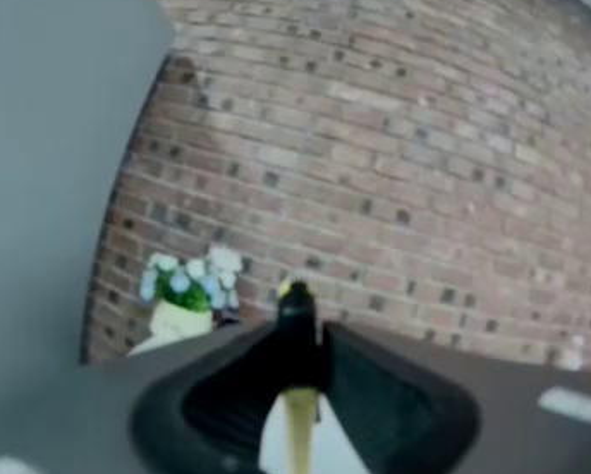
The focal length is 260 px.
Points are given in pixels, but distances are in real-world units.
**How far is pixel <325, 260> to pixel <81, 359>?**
0.874 m.

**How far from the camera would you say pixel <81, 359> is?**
0.700 m.

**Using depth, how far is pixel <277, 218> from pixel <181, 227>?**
0.263 m.

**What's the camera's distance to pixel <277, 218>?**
0.652 m.

